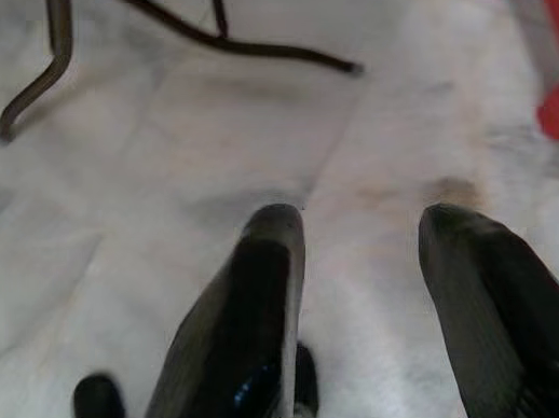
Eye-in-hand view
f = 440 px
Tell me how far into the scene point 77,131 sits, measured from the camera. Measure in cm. It's roughly 81.2 cm from the lens.
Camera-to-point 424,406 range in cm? That's 62.2 cm.
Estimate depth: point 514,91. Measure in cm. That's 72.9 cm.
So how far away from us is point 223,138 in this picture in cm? Somewhere near 77.8 cm.
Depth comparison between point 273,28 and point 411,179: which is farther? Point 273,28, it's more distant.
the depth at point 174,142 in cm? Around 78.5 cm.
